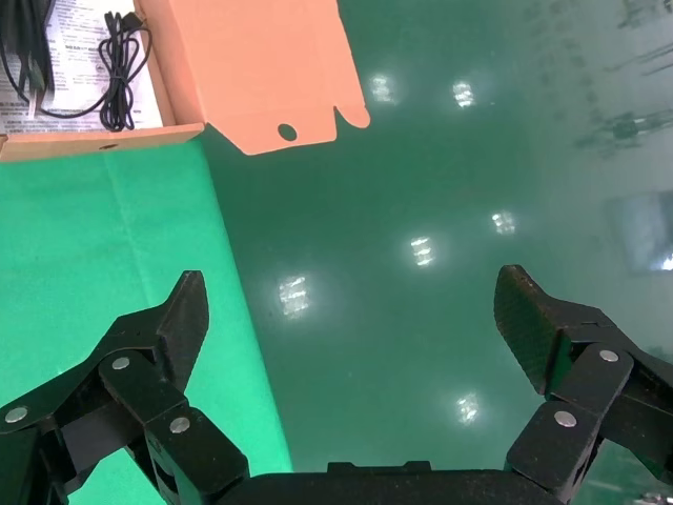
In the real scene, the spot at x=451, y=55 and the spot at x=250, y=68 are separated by 51.4 cm, point to point.
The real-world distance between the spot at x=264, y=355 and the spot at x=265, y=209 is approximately 17.0 cm.
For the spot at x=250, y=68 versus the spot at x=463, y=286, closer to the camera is the spot at x=250, y=68.
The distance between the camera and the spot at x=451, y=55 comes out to 86.9 cm.
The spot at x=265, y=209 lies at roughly 54.8 cm from the camera.
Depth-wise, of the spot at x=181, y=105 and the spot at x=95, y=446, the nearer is the spot at x=95, y=446.
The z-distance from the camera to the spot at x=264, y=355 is 52.0 cm.
